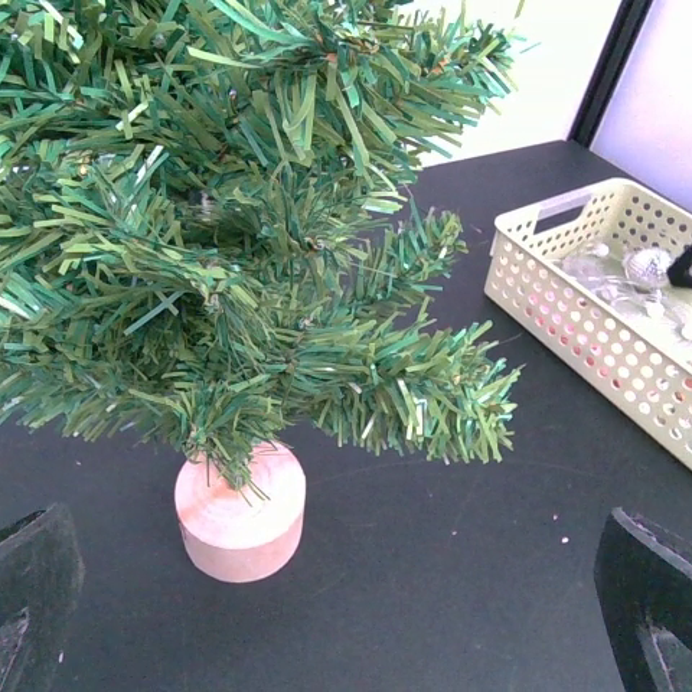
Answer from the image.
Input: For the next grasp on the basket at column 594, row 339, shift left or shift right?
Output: Going by the photo, right.
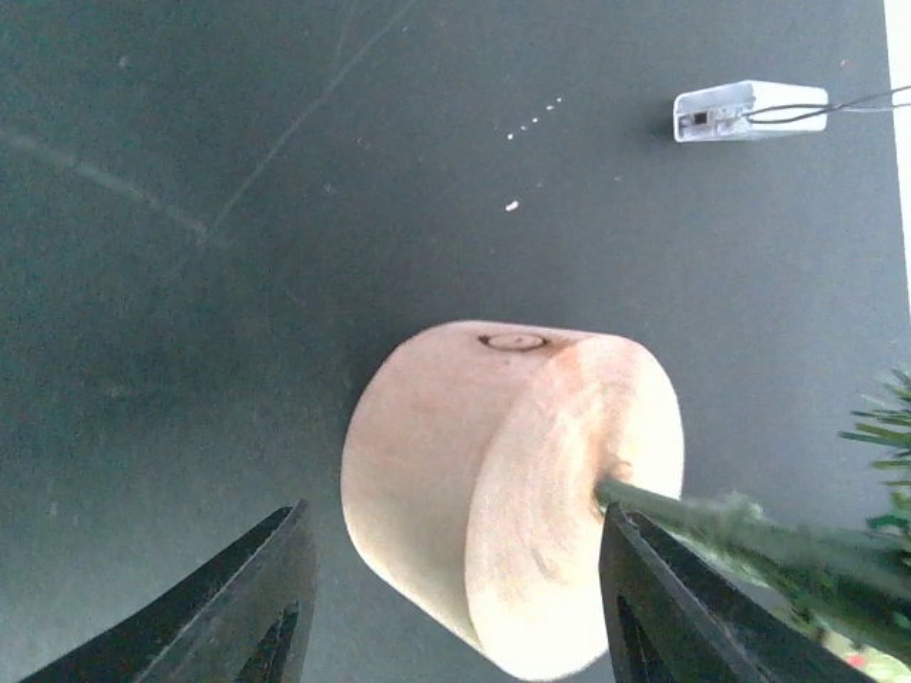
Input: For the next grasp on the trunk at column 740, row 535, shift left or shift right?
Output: Going by the photo, right.
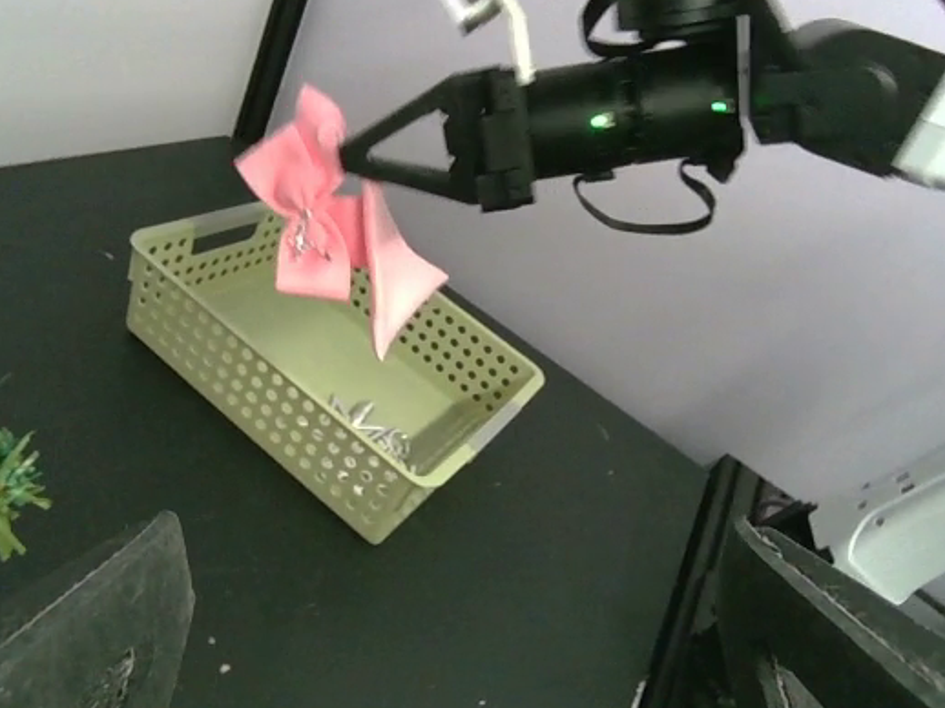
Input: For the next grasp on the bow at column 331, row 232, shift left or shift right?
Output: Going by the photo, left.
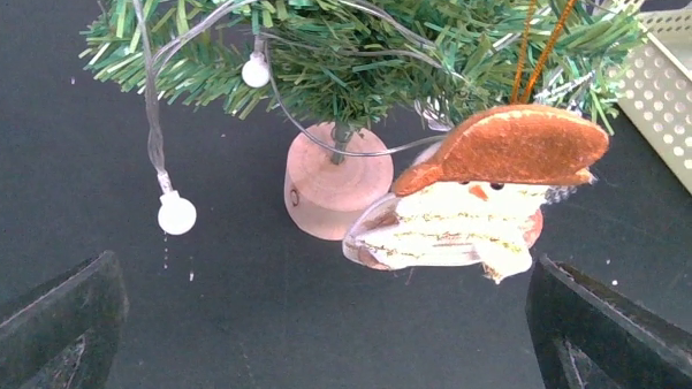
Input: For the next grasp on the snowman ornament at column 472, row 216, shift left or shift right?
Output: Going by the photo, right.
